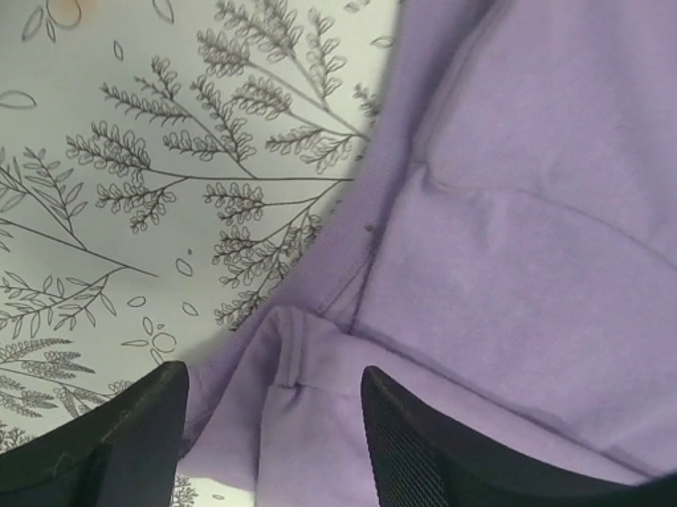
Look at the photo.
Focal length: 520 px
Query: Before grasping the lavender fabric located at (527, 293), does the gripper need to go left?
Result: no
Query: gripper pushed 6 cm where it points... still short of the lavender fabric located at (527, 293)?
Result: no
